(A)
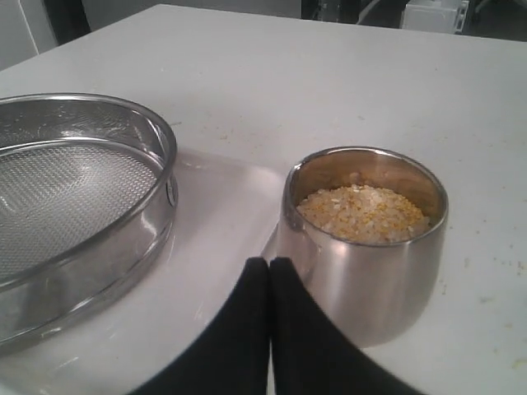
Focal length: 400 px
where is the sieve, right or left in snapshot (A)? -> left
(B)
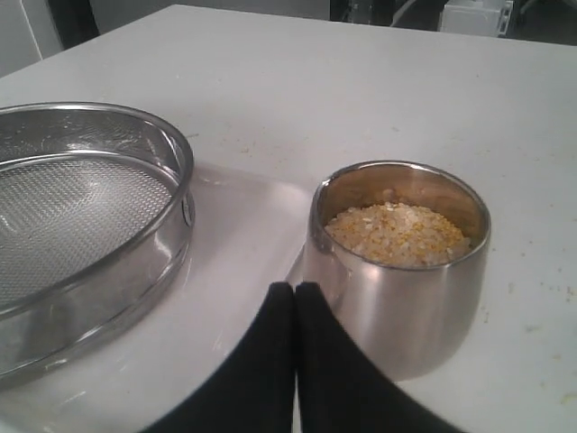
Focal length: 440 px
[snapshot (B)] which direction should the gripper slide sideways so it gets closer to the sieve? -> left
